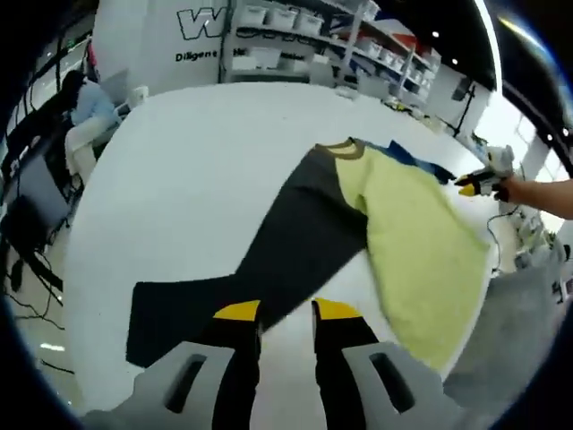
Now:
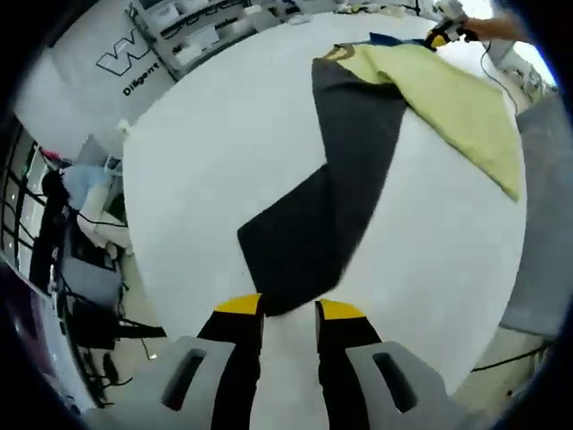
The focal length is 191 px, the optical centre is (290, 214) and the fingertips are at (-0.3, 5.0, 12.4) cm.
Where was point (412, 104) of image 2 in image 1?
[370, 248]
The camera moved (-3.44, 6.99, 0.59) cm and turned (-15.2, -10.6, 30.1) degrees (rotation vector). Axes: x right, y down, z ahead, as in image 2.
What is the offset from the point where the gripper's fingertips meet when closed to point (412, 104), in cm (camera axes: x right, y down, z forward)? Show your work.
Same point in image 1: (370, 248)
Lens distortion: too large to triangulate
Estimated depth: about 18.1 cm
Right of the camera: about 16.1 cm
Down from the camera: about -14.5 cm
Offset = (right, down, depth) - fingertips = (16.1, -14.5, 18.1) - (-0.3, 5.0, 12.4) = (16.4, -19.5, 5.7) cm
Would the fingertips close on that exact spot? no
